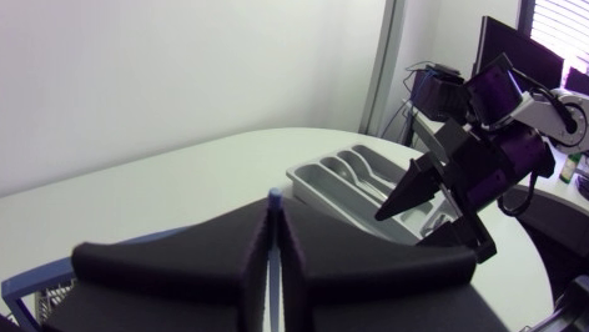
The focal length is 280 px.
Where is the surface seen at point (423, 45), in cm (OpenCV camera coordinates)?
(91.7, -80.4, 169.4)

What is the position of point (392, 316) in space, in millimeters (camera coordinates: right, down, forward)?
(16, 25, 40)

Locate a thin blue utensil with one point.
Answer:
(278, 195)

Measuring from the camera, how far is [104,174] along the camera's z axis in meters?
0.560

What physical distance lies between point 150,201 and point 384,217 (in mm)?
450

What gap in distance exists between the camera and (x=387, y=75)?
0.887 metres

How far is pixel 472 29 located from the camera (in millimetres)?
1586

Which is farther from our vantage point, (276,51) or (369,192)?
(276,51)

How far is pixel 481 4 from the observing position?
145.9 centimetres

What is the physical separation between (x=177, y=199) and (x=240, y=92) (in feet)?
1.263

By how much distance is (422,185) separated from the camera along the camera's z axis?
30.1cm

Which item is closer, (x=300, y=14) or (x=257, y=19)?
(x=257, y=19)

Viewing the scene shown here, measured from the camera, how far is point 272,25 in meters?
0.755

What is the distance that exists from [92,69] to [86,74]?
1.8 centimetres

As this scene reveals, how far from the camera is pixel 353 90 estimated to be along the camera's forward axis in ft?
4.009

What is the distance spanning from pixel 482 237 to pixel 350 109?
1.122 metres

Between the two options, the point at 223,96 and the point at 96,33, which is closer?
the point at 96,33

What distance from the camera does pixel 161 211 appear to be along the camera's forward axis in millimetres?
510
